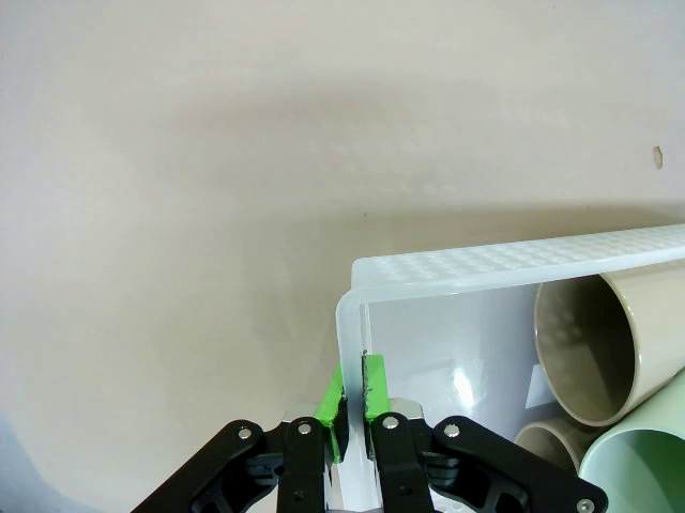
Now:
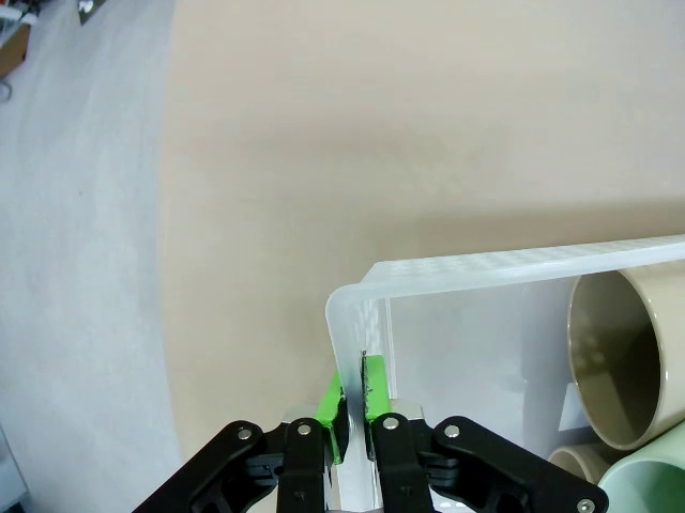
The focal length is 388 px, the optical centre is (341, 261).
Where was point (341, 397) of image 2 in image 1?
on the gripper
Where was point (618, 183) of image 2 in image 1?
[175, 64]
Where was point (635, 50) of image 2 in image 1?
out of view
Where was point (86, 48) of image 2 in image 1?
out of view
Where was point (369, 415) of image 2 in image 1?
on the gripper
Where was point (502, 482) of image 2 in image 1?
on the gripper
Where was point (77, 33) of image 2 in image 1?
out of view
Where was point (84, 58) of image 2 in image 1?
out of view
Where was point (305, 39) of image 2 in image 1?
out of view
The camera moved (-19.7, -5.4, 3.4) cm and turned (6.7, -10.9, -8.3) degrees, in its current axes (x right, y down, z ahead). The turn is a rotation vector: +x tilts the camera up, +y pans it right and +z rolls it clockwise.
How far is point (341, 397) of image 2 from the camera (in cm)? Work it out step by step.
In image 1: it moves with the camera, so can't triangulate
Depth by eye ~ 12.5 cm
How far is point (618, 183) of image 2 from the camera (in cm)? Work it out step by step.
In image 1: (175, 64)
Lens distortion: too large to triangulate
Depth by eye ~ 17.7 cm
